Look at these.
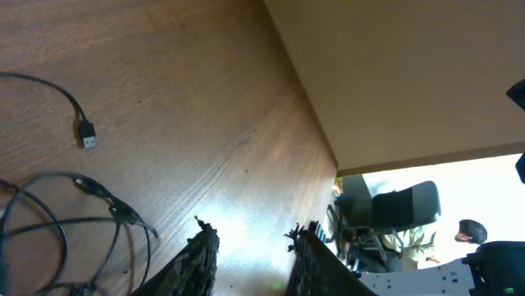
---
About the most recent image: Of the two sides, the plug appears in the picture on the left.
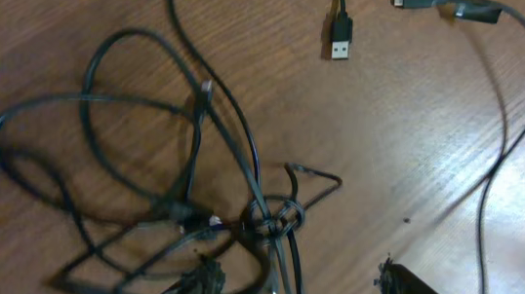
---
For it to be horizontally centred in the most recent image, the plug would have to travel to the left.
